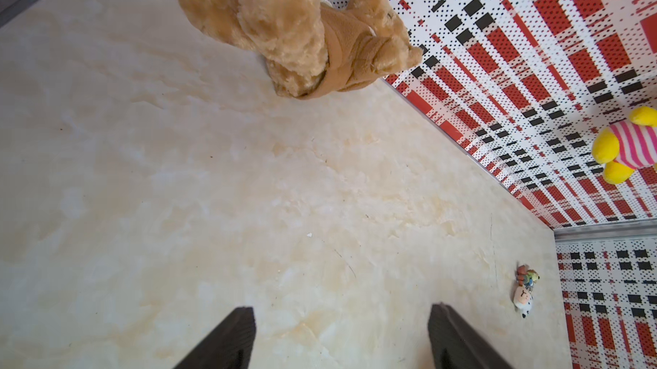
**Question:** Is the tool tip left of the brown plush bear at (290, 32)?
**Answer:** No.

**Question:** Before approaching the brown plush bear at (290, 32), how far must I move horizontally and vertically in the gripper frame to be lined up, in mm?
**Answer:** Left: 39 mm and up: 100 mm.

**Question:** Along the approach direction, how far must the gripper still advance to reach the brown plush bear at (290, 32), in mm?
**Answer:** 158 mm.

